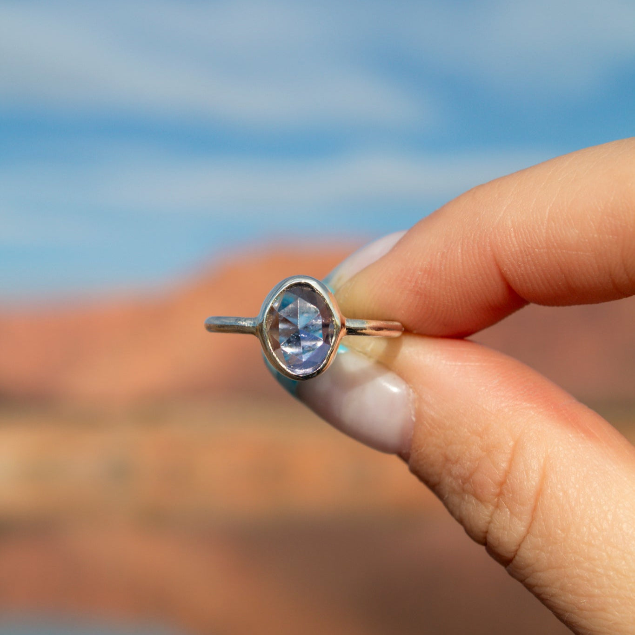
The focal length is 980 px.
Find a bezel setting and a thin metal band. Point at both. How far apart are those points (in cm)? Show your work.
Bezel setting: pixel (334, 318), depth ≈ 9.8 cm
Thin metal band: pixel (348, 324), depth ≈ 10.2 cm
Offset in the image plane ≈ 0.2 cm
Depth offset = 10.2 - 9.8 = 0.4 cm
Straight-line distance = √(offset in the image plane² + depth offset²) = √(0.2² + 0.4²) = 0.4 cm
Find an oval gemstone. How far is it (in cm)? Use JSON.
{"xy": [300, 328], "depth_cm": 9.9}
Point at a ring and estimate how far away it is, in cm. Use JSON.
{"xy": [302, 327], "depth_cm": 9.9}
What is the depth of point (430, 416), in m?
0.105
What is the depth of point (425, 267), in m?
0.110
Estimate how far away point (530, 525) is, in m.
0.099
